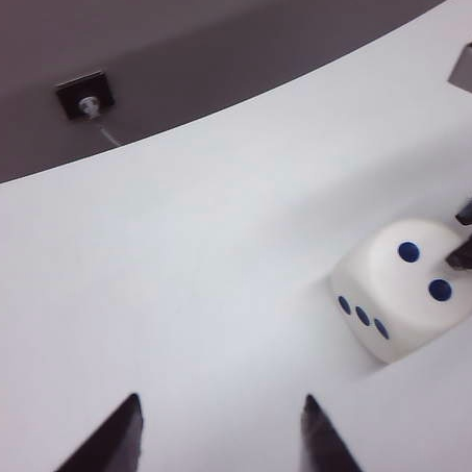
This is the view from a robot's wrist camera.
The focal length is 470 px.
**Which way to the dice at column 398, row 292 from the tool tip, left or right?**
right

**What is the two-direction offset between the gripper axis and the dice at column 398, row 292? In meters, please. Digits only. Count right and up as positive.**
0.094, -0.111

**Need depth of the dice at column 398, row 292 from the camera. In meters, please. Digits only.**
0.311

